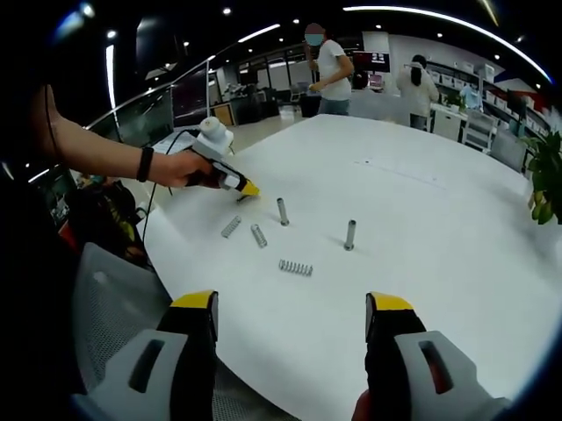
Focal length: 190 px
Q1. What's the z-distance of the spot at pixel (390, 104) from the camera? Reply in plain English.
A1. Along the camera's viewing axis, the spot at pixel (390, 104) is 38.4 in out.

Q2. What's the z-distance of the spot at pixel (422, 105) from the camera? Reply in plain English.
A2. Along the camera's viewing axis, the spot at pixel (422, 105) is 61.7 in out.

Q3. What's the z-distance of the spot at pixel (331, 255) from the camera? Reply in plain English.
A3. Along the camera's viewing axis, the spot at pixel (331, 255) is 11.5 in out.

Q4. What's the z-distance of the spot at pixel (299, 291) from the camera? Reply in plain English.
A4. Along the camera's viewing axis, the spot at pixel (299, 291) is 10.0 in out.

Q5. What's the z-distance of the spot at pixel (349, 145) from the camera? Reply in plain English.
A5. Along the camera's viewing axis, the spot at pixel (349, 145) is 24.9 in out.

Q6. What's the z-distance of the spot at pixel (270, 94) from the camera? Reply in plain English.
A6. Along the camera's viewing axis, the spot at pixel (270, 94) is 178.3 in out.

